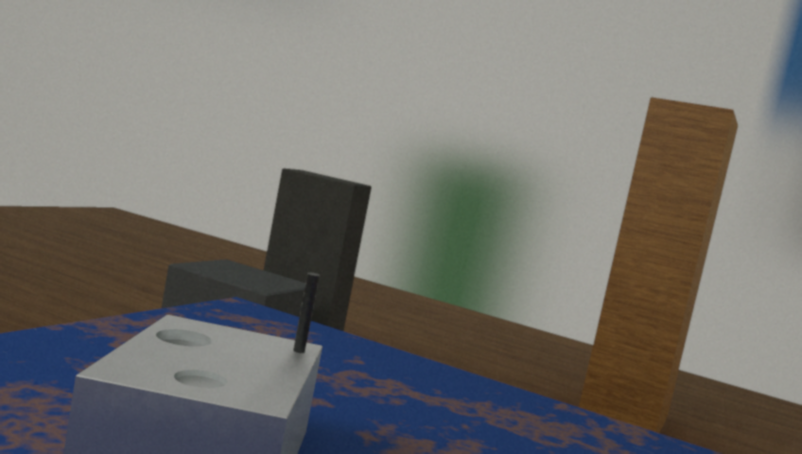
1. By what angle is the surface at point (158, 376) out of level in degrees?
approx. 0 deg
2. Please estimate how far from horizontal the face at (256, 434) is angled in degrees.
approx. 90 deg
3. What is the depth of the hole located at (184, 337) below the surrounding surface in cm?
approx. 0.7cm
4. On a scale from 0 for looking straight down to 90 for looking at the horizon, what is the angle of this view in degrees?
approx. 84 deg
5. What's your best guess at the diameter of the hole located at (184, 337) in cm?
approx. 3.4cm
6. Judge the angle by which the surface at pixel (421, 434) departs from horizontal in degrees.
approx. 0 deg
